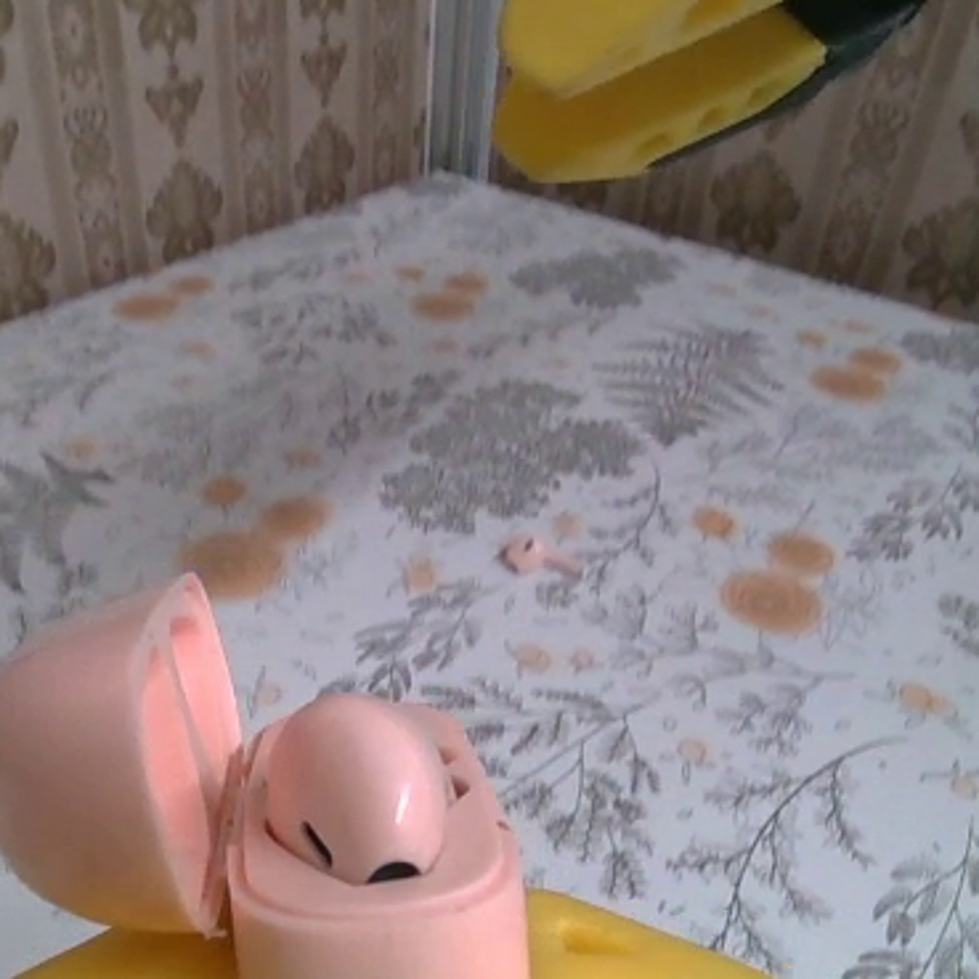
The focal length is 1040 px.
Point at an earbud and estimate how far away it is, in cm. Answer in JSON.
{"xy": [354, 783], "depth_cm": 6.7}
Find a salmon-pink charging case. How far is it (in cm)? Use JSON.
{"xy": [120, 770], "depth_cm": 6.3}
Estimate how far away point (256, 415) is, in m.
0.53
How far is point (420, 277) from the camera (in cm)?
67.8
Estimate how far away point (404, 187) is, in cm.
82.0
